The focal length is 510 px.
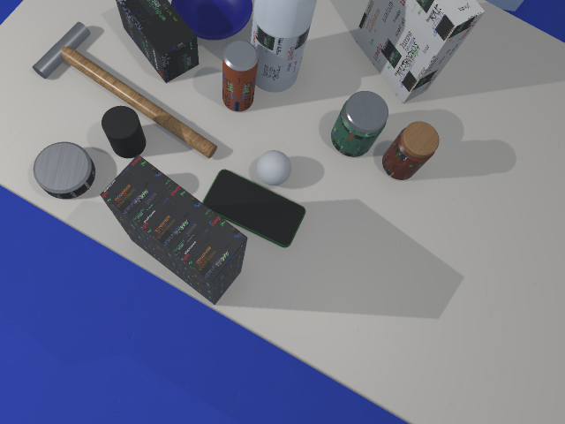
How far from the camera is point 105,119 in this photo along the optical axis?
0.76 metres

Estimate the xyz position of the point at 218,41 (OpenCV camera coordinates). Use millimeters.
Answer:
(-114, -305, 910)

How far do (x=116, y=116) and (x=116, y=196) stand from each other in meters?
0.23

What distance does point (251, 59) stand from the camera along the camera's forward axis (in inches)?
29.61

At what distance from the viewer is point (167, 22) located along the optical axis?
0.82 meters

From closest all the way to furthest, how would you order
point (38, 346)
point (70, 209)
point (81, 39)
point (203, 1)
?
point (70, 209) → point (81, 39) → point (203, 1) → point (38, 346)

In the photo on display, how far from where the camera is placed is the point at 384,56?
0.89 meters

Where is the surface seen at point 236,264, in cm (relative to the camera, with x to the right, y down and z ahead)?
(-6.0, 6.8, 66.2)

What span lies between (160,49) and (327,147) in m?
0.32

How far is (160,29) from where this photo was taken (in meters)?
0.81

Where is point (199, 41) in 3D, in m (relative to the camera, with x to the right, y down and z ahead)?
(-0.148, -0.302, 0.905)

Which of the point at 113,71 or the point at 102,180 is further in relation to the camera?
the point at 113,71

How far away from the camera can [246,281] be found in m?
0.79

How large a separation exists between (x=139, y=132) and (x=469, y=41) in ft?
2.10

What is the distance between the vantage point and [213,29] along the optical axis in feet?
2.99

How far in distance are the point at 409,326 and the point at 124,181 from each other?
48.6 centimetres

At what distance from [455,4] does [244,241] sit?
1.503ft

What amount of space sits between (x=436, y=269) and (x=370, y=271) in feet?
0.36

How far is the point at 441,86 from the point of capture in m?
0.94

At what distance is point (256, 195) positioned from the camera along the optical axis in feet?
2.70

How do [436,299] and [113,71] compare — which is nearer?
[436,299]

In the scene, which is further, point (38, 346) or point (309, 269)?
point (38, 346)

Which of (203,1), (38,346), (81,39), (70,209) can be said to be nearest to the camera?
(70,209)
